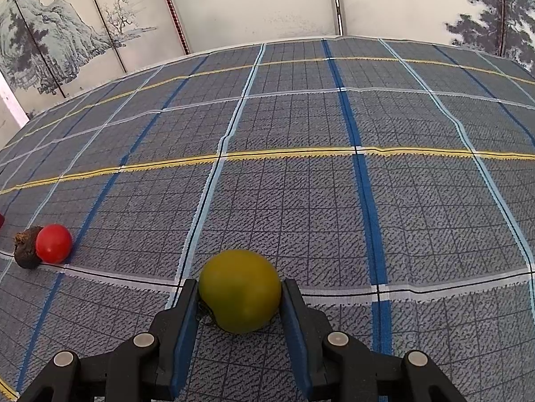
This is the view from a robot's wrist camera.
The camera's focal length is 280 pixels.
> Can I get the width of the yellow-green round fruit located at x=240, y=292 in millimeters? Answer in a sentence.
Side to side, the width of the yellow-green round fruit located at x=240, y=292 is about 36 millimetres.
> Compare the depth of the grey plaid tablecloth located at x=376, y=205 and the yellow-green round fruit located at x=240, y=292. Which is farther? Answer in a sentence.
For the grey plaid tablecloth located at x=376, y=205 versus the yellow-green round fruit located at x=240, y=292, the deeper object is the grey plaid tablecloth.
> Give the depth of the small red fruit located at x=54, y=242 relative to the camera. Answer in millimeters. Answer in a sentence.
In camera coordinates, the small red fruit located at x=54, y=242 has a depth of 168 millimetres.
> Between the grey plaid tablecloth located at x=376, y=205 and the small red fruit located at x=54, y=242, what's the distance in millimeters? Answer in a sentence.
The direct distance between the grey plaid tablecloth located at x=376, y=205 and the small red fruit located at x=54, y=242 works out to 220 millimetres.
